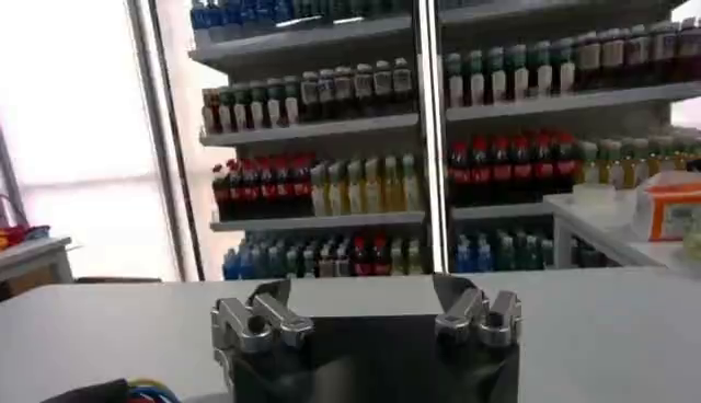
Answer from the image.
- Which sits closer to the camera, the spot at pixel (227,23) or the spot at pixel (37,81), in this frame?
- The spot at pixel (227,23)
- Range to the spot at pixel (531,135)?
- Approx. 1.4 m
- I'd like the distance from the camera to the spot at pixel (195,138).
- Approx. 2.2 m
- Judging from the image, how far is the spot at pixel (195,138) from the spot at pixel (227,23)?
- Approx. 0.9 m
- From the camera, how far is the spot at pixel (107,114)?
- Approx. 2.3 m
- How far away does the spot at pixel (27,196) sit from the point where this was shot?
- Approx. 2.5 m
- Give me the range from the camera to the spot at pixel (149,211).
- Approx. 2.3 m
